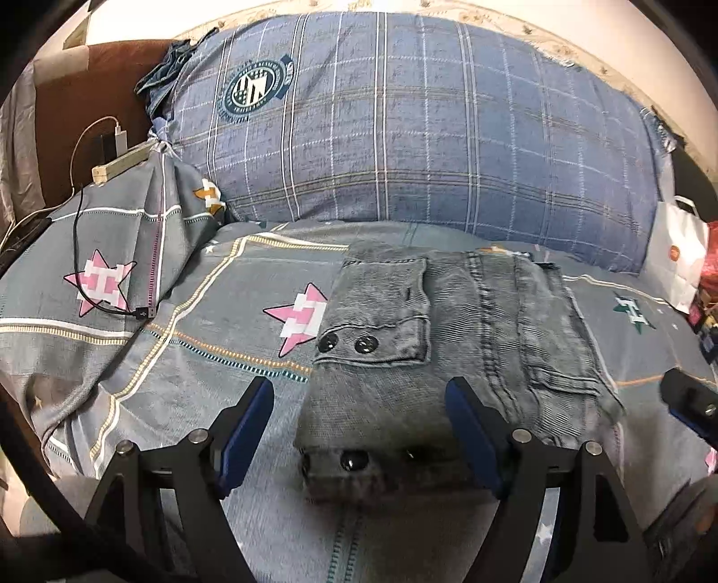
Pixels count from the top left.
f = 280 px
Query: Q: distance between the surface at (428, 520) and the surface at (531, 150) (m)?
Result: 0.55 metres.
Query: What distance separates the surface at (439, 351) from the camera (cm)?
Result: 15 centimetres.
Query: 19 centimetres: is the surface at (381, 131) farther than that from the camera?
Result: Yes.
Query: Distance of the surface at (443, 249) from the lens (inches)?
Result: 14 inches.
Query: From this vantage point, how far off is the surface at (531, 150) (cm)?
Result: 36 centimetres.
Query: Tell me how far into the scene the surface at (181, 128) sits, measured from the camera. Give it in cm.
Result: 39 centimetres.
